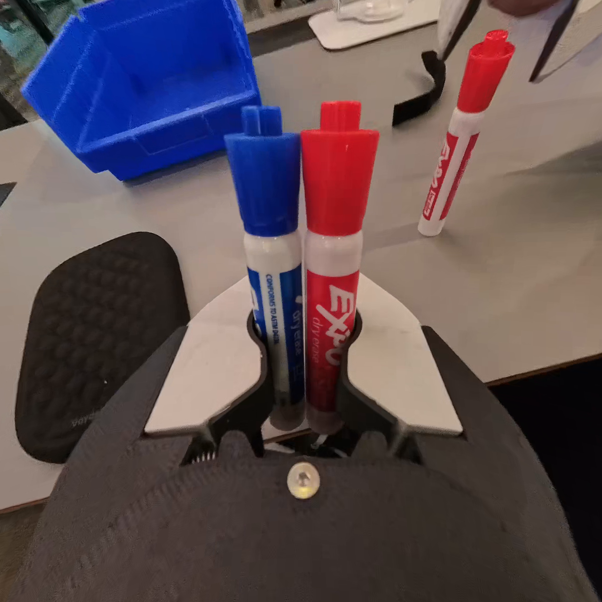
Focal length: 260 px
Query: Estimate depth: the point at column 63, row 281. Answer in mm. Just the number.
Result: 237
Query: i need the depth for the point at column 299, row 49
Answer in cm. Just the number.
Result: 43.0
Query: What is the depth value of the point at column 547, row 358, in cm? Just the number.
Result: 15.7
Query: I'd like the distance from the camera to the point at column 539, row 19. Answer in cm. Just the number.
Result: 34.1
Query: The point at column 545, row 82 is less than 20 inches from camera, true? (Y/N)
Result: Y
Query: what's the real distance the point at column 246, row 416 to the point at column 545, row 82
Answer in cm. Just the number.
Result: 44.0
